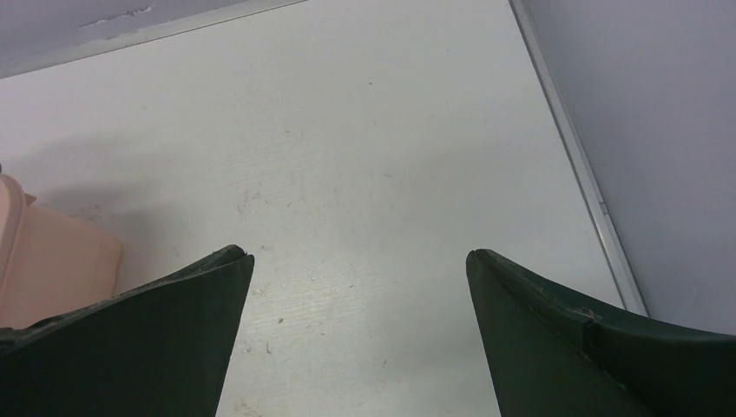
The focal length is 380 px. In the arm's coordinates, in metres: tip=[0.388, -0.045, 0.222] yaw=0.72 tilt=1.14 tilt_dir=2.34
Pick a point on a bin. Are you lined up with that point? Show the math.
Bin: pixel (43, 261)
Where the gripper would land if lowered straight down: (386, 287)
Gap right in the picture ≈ -0.262 m
Gap up in the picture ≈ 0.015 m
Picture right, in the arm's axes = (cos(yaw), sin(yaw)) = (cos(0.72), sin(0.72)) = (0.752, 0.659)
Picture up, in the arm's axes = (-sin(yaw), cos(yaw)) = (-0.659, 0.752)
Move = gap right × picture right + gap up × picture up = -0.262 × (0.752, 0.659) + 0.015 × (-0.659, 0.752) = (-0.207, -0.161) m
Target = tip + move = (0.388, -0.045) + (-0.207, -0.161) = (0.181, -0.206) m
Length of the move = √((-0.207)² + (-0.161)²) = 0.262 m
Lined up (within 0.02 m)? 0.262 ≥ 0.02, so no
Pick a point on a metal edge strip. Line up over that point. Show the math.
Metal edge strip: pixel (577, 165)
Where the gripper would land if lowered straight down: (386, 287)
Gap right in the picture ≈ 0.194 m
Gap up in the picture ≈ 0.117 m
Picture right, in the arm's axes = (cos(yaw), sin(yaw)) = (cos(0.72), sin(0.72)) = (0.752, 0.659)
Picture up, in the arm's axes = (-sin(yaw), cos(yaw)) = (-0.659, 0.752)
Move = gap right × picture right + gap up × picture up = 0.194 × (0.752, 0.659) + 0.117 × (-0.659, 0.752) = (0.069, 0.216) m
Target = tip + move = (0.388, -0.045) + (0.069, 0.216) = (0.457, 0.171) m
Length of the move = √(0.069² + 0.216²) = 0.227 m
Lined up before the move (within 0.02 m)? 0.227 ≥ 0.02, so no
